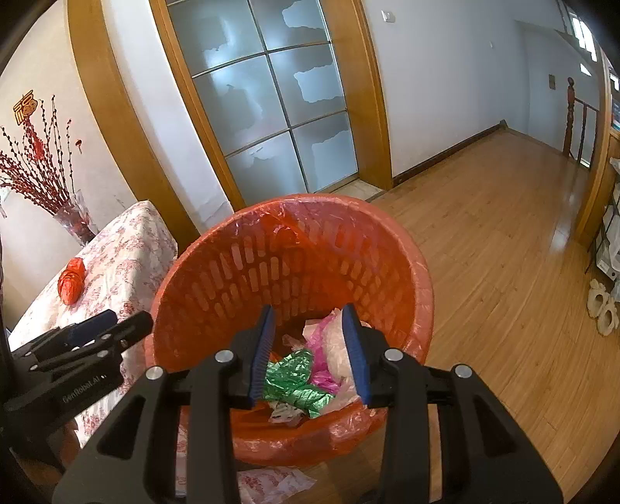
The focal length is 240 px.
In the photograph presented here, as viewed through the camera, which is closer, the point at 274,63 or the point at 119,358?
the point at 119,358

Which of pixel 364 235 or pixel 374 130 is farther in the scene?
pixel 374 130

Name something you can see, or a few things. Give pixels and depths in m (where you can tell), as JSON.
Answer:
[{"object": "stair railing", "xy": [569, 116]}, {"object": "orange slotted trash basket", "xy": [217, 278], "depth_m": 0.310}]

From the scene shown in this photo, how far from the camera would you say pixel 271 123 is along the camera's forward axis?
49.11 inches

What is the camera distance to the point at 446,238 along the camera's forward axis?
1.161 meters

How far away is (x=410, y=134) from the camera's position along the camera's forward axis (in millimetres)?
1441

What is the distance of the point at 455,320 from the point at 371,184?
3.923 feet

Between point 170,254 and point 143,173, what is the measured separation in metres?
0.610

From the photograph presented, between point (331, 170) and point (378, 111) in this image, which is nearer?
point (378, 111)

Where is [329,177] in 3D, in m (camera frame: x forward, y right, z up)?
(1.671, 0.155, 0.553)

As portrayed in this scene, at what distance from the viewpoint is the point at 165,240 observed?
0.447 meters

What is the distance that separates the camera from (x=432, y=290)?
0.157 meters

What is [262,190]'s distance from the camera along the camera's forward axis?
57.71 inches

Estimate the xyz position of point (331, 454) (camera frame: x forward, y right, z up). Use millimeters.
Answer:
(102, 14, -117)

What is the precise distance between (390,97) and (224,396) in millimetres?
1625

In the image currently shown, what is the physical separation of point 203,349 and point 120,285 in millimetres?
151

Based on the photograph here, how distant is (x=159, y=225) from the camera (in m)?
0.456

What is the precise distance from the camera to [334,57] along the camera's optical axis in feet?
3.769
